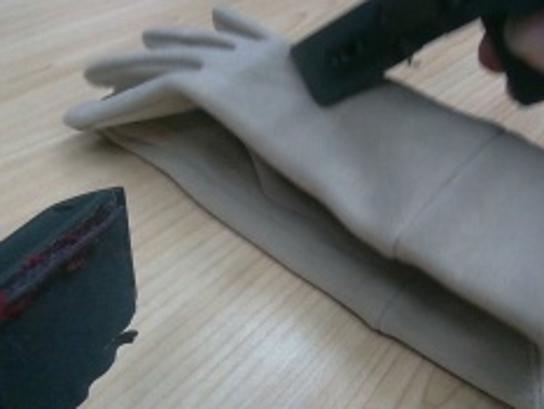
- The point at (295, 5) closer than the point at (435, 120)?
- no
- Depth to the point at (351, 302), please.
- approx. 0.176 m
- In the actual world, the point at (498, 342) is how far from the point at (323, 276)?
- approx. 0.063 m
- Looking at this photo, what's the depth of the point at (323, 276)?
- approx. 0.184 m
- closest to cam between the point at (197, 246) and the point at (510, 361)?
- the point at (510, 361)
